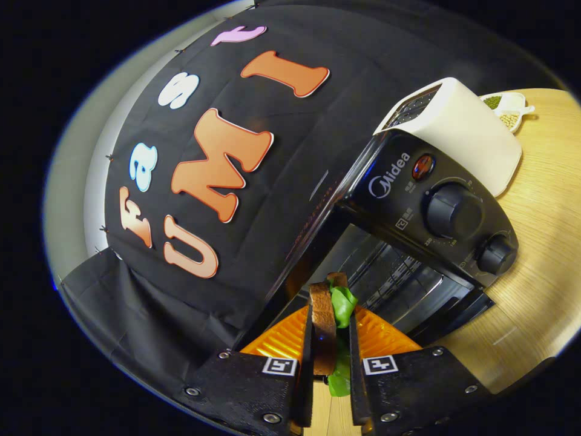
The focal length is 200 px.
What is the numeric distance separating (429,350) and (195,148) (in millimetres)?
743

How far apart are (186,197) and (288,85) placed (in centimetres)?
54.2

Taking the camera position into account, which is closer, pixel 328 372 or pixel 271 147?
pixel 328 372

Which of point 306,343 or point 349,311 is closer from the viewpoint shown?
point 306,343

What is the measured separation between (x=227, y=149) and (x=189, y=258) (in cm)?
53.9

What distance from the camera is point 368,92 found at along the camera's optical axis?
1.410 feet

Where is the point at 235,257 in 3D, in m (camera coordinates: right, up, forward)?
(-0.212, -0.163, 0.711)

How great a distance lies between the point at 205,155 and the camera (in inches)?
22.95

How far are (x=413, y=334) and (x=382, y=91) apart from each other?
2.126ft

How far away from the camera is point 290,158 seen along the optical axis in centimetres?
54.4

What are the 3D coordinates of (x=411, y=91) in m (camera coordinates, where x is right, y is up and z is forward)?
(0.333, 0.452, 0.393)

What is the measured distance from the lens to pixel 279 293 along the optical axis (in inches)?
4.75

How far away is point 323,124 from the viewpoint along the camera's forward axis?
1.616 ft

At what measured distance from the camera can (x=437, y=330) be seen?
0.386 ft

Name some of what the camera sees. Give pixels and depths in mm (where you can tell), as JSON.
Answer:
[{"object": "white pop-up toaster", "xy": [461, 130], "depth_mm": 117}, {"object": "light wooden desk", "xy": [564, 230]}, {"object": "small red lamp", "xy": [423, 168]}, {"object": "toaster oven", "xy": [419, 224]}, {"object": "small white dish", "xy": [502, 112]}, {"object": "wire rack", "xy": [383, 278]}]

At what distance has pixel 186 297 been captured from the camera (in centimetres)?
86.8

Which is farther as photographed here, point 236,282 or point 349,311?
point 236,282

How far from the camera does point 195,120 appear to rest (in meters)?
0.55
